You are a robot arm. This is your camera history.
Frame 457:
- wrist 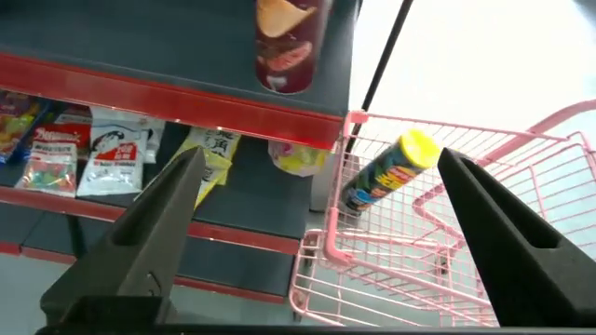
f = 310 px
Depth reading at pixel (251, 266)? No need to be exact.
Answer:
About 1.02 m.
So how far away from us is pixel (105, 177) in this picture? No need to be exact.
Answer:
About 0.68 m.
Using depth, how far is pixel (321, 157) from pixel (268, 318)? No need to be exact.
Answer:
About 0.65 m.
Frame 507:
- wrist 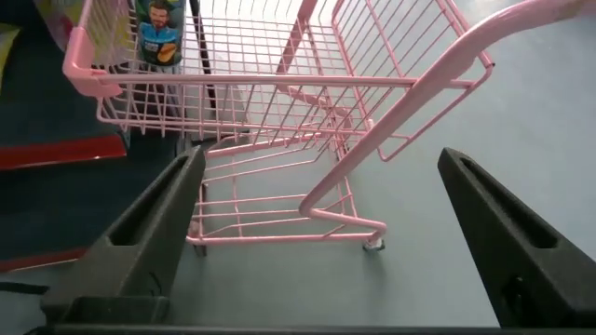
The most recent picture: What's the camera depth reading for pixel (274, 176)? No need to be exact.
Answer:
About 1.10 m.
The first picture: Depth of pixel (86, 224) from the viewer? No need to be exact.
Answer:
About 1.03 m.
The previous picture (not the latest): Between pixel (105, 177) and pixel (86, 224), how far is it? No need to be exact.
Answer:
About 0.48 m.
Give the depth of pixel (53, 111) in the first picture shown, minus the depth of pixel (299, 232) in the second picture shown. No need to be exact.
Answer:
-0.26 m.
